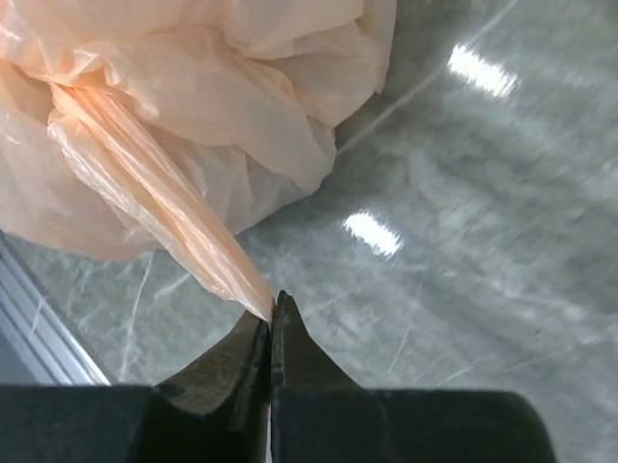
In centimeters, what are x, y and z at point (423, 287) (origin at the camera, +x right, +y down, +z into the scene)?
(6.3, 3.1, 25.7)

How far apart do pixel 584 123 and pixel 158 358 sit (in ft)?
1.103

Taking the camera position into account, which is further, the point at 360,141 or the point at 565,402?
the point at 360,141

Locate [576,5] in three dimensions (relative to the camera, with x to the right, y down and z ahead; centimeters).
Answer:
(11.8, -10.0, 21.0)

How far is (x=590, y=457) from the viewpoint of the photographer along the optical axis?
223 mm

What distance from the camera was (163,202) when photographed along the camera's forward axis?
13.9cm

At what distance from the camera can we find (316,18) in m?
0.194

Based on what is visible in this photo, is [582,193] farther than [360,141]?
No

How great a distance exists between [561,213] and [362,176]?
0.103 m

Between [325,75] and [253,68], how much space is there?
0.043 m

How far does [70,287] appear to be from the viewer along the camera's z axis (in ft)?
1.415

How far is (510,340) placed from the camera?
23.7cm

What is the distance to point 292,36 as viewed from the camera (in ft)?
0.621

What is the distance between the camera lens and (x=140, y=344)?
1.270 ft

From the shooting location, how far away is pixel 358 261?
276 millimetres

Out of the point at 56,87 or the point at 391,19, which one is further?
the point at 391,19

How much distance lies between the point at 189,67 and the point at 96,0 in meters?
0.034

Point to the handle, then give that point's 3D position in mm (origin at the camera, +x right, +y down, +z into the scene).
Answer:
(143, 175), at (-51, -17, 141)
